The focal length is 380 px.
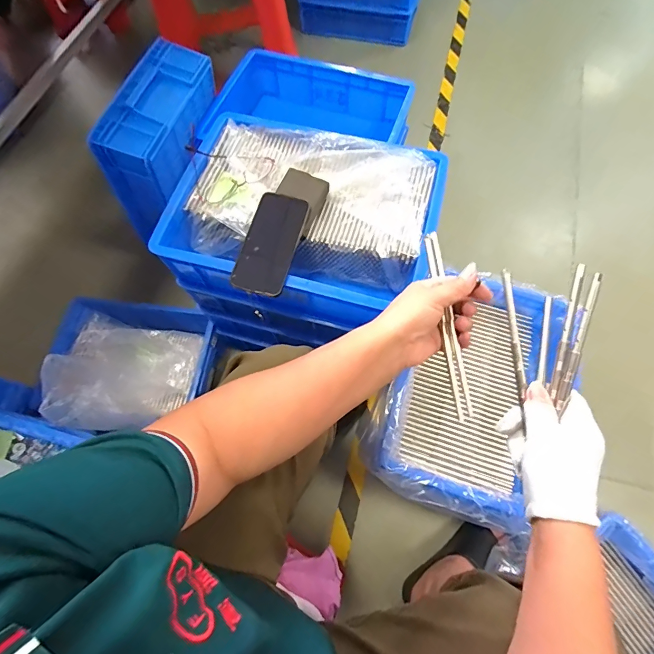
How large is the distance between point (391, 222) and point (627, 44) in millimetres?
1461

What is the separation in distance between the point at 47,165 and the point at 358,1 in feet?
3.76

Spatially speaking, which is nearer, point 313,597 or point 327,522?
point 313,597

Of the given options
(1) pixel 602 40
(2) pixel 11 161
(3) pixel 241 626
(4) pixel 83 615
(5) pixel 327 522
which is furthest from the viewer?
(1) pixel 602 40

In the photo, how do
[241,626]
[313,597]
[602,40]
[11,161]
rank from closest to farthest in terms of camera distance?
[241,626]
[313,597]
[11,161]
[602,40]

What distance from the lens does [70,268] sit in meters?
1.16

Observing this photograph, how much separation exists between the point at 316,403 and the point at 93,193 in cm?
107.7

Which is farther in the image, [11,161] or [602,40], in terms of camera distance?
[602,40]

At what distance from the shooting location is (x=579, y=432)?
33.9 cm

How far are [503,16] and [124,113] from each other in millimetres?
1457

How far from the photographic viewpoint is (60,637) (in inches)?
6.20

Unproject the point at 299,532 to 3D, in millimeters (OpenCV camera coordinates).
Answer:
(-56, 423, 780)

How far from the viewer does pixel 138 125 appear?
69.2 centimetres

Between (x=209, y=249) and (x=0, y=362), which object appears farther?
(x=0, y=362)

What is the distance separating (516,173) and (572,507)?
1.05 m

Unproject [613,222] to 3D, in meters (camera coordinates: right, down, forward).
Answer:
(0.750, -0.273, 0.994)

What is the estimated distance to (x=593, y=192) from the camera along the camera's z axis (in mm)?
1032

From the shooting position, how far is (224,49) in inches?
54.07

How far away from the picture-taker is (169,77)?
755 millimetres

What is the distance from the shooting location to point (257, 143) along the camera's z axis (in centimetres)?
66.2

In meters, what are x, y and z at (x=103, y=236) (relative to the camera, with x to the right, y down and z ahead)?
(-0.669, -0.270, 1.133)

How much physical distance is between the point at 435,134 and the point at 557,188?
1.295 feet

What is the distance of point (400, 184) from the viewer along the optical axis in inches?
24.24
